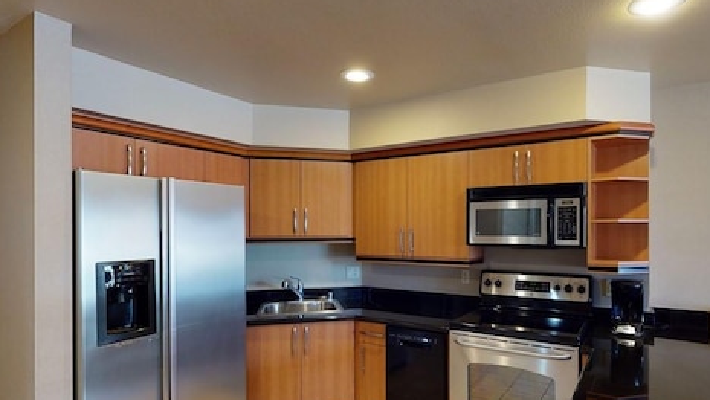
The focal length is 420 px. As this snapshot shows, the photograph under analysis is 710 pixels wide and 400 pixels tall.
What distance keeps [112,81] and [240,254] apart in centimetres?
114

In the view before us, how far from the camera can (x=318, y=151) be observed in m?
3.28

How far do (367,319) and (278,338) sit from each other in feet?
2.07

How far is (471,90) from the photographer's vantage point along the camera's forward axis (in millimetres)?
2666

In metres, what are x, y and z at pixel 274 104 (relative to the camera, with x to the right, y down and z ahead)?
(-0.56, -0.67, 3.15)

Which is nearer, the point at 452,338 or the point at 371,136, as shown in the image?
the point at 452,338

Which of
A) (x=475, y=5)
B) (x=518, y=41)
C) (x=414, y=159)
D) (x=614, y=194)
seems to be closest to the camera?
(x=475, y=5)

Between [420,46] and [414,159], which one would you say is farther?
[414,159]

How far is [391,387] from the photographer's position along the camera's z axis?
111 inches

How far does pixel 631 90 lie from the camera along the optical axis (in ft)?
7.47

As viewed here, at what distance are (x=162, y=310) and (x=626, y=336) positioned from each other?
2.52m

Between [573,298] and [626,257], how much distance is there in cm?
41

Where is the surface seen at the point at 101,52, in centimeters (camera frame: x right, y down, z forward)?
(-126, -73, 235)

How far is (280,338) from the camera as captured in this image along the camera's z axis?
117 inches

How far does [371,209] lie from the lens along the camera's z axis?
3.20 m

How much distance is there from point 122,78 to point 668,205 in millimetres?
3358

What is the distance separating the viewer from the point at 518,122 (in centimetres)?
246

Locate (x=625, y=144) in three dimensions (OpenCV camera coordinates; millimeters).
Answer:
(1634, -336, 2401)

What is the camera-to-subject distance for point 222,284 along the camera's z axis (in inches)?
101

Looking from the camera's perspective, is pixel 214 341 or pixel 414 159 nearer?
pixel 214 341

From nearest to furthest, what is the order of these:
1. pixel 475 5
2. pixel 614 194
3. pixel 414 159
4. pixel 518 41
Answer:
pixel 475 5 → pixel 518 41 → pixel 614 194 → pixel 414 159

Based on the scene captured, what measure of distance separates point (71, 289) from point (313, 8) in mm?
1605

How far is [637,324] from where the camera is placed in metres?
2.28
